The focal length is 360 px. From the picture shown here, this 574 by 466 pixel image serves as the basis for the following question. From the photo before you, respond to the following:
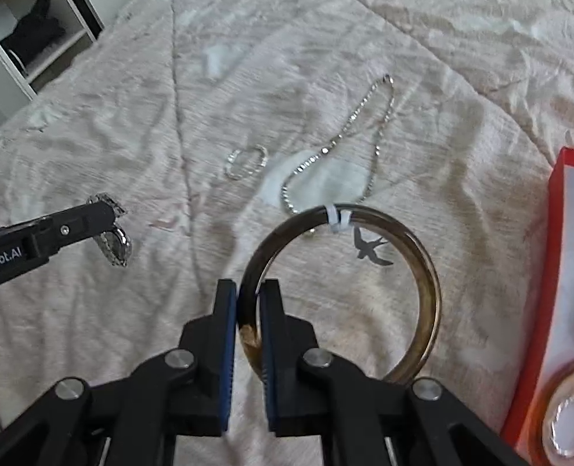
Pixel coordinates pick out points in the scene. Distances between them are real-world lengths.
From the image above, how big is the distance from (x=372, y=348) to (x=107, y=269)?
22.0 cm

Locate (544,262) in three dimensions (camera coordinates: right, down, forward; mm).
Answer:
(163, 23, 182)

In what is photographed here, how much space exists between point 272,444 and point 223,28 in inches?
20.91

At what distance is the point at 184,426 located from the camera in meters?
0.066

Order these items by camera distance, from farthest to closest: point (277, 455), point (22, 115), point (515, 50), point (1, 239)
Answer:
point (22, 115)
point (515, 50)
point (277, 455)
point (1, 239)

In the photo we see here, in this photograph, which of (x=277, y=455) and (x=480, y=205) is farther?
(x=480, y=205)

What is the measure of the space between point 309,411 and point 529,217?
21.3cm

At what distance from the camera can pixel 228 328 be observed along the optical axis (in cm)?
9.3

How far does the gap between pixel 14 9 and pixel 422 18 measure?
1616 mm

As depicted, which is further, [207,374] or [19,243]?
[19,243]

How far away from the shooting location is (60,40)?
976 mm

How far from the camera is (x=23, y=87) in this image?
0.788m

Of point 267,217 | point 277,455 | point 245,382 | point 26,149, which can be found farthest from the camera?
point 26,149

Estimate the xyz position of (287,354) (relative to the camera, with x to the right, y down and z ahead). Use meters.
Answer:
(0.001, 0.030, 0.085)

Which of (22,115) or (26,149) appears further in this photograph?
(22,115)

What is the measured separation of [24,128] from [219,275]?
0.535 meters

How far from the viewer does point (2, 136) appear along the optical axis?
51.9cm

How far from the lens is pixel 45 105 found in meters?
0.536

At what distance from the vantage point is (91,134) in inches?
15.52

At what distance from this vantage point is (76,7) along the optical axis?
919 millimetres

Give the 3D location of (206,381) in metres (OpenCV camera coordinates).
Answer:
(-0.017, 0.034, 0.074)

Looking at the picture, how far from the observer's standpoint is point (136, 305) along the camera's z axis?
25.4 cm

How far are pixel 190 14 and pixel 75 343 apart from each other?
0.616 m
